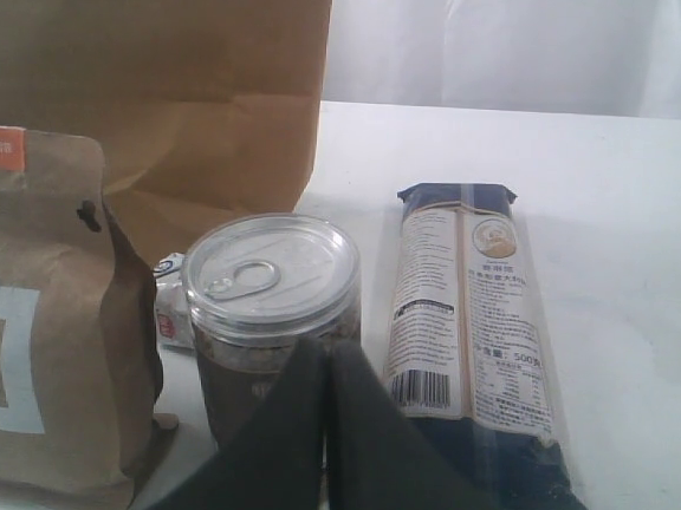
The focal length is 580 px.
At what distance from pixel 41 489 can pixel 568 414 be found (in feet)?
0.930

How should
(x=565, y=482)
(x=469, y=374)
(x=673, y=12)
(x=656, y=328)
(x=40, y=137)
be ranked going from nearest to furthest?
1. (x=40, y=137)
2. (x=565, y=482)
3. (x=469, y=374)
4. (x=656, y=328)
5. (x=673, y=12)

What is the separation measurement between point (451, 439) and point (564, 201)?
1.047 ft

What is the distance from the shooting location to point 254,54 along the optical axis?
354 mm

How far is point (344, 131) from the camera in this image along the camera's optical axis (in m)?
0.684

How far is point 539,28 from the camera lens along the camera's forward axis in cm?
72.3

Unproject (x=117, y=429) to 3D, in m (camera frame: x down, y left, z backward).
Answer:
(0.079, 0.102, -0.269)

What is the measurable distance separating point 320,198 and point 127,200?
0.692ft

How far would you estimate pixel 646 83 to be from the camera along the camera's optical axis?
28.98 inches

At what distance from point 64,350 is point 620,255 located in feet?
1.316

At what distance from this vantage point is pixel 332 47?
2.555 feet

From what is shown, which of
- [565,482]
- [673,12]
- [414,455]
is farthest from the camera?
[673,12]

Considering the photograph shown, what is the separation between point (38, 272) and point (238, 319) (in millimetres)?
88

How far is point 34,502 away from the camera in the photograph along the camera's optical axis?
0.298 metres

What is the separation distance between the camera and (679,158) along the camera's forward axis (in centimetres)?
60.0

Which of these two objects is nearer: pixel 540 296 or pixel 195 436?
pixel 195 436

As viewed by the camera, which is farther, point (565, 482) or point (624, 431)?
point (624, 431)

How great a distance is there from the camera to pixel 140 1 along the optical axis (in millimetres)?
313

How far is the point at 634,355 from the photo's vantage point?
0.374 meters

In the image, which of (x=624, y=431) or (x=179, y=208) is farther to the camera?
(x=179, y=208)

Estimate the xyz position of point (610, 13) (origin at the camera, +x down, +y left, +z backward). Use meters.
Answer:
(-0.291, -0.324, -0.700)

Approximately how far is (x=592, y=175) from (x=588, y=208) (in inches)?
2.66

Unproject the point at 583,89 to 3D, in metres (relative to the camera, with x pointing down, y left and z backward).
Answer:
(-0.214, -0.312, -0.753)
